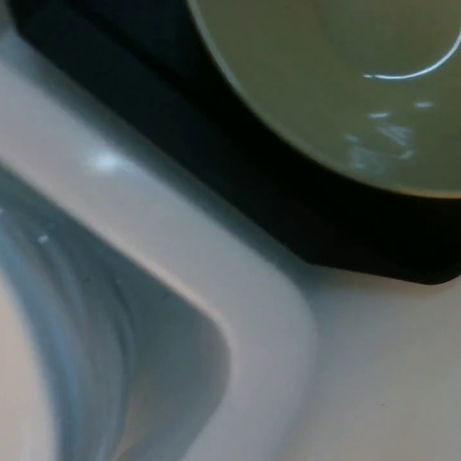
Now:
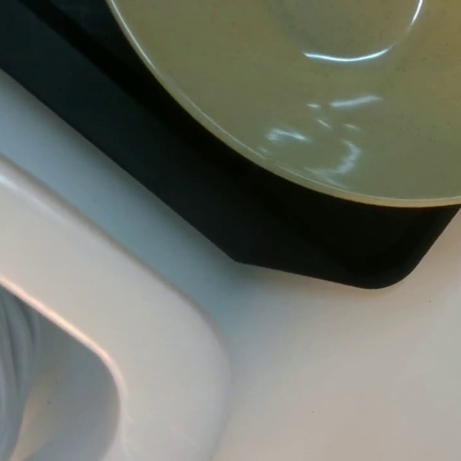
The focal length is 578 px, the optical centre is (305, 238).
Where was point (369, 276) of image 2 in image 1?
[432, 272]
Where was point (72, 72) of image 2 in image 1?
[163, 103]
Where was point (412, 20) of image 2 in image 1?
[458, 39]
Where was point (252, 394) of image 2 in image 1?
[329, 386]
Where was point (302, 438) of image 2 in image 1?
[377, 427]
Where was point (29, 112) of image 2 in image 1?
[126, 141]
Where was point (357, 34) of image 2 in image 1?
[408, 54]
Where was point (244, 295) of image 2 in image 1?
[317, 295]
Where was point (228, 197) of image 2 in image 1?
[300, 204]
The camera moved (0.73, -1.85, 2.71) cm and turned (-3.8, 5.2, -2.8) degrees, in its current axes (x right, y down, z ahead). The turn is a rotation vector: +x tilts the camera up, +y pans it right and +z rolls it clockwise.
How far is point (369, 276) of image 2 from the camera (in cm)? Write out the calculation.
In image 1: (432, 272)
Lens distortion: small
Without the rotation = (432, 272) rotated by (3.8, -5.2, 2.8) degrees = (377, 238)
Parallax in y = 238 − 276 = -38 px
Pixels from centre = 238 − 238 = 0 px
Depth = (focal length × move down − pixels from centre × move ahead) / parallax = (578 × (-1.85) − 0 × 2.71) / (-38) = (-1069.3 − 0) / (-38) = -1069.3 / (-38) = 28.1 cm
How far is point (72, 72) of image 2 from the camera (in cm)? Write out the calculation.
In image 1: (163, 103)
Lens distortion: small
Without the rotation = (163, 103) rotated by (3.8, -5.2, 2.8) degrees = (111, 49)
Parallax in x = 111 − 72 = 39 px
Pixels from centre = 111 − 305 = -194 px
Depth = (focal length × move right − pixels from centre × move ahead) / parallax = (578 × 0.73 − (-194) × 2.71) / 39 = (421.94 − (-525.74)) / 39 = 947.68 / 39 = 24.3 cm
